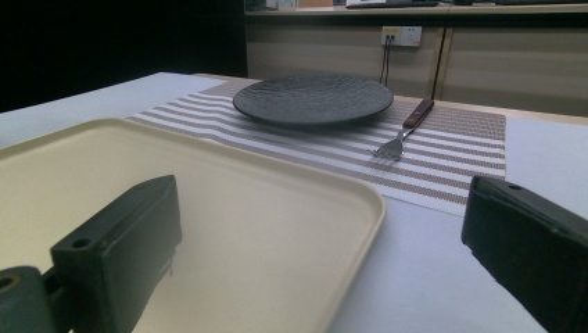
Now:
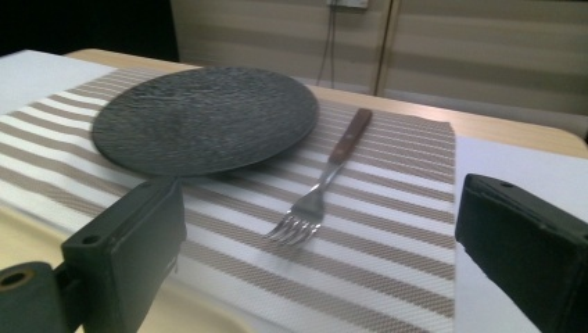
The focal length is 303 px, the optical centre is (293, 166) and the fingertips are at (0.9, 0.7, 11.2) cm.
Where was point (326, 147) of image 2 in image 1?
[399, 121]
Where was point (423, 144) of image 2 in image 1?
[478, 121]
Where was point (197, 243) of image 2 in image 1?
[319, 162]
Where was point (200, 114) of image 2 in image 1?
[301, 102]
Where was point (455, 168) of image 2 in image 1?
[505, 133]
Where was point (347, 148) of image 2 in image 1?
[417, 119]
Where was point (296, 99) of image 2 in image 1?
[373, 92]
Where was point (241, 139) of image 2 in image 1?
[336, 113]
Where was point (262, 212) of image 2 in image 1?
[359, 150]
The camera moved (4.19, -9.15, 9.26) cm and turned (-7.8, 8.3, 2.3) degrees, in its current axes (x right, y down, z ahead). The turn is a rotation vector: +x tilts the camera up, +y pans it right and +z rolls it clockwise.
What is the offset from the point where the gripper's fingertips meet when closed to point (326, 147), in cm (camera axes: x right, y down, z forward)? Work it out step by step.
Same point in image 1: (399, 121)
Lens distortion: small
Without the rotation = (399, 121) rotated by (7.8, -8.3, -2.3) degrees = (351, 77)
Shift in y = 77 - 147 = -70 px
Pixels from centre = 77 - 166 = -89 px
Depth = (focal length * move down - pixels from centre * move ahead) / shift = (303 * (-9.15) - (-89) * 9.26) / (-70) = (-2772.45 - (-824.14)) / (-70) = -1948.31 / (-70) = 27.8 cm
Right of the camera = (x - centre x) * depth / focal length = (326 - 293) * 27.8 / 303 = 3.0 cm
Down from the camera = (y - centre y) * depth / focal length = (147 - 166) * 27.8 / 303 = -1.7 cm
From the fingertips = (right, down, depth) - fingertips = (3.0, -1.7, 27.8) - (0.9, 0.7, 11.2) = (2.1, -2.4, 16.6) cm
Between the fingers? no
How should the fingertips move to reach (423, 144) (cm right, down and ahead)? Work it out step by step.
Same point in image 1: (478, 121)
Lens distortion: small
Without the rotation = (478, 121) rotated by (7.8, -8.3, -2.3) degrees = (424, 76)
Shift in y = 76 - 144 = -68 px
Pixels from centre = 76 - 166 = -90 px
Depth = (focal length * move down - pixels from centre * move ahead) / shift = (303 * (-9.15) - (-90) * 9.26) / (-68) = (-2772.45 - (-833.4)) / (-68) = -1939.05 / (-68) = 28.5 cm
Right of the camera = (x - centre x) * depth / focal length = (423 - 293) * 28.5 / 303 = 12.2 cm
Down from the camera = (y - centre y) * depth / focal length = (144 - 166) * 28.5 / 303 = -2.1 cm
From the fingertips = (right, down, depth) - fingertips = (12.2, -2.1, 28.5) - (0.9, 0.7, 11.2) = (11.3, -2.8, 17.3) cm
Between the fingers? no
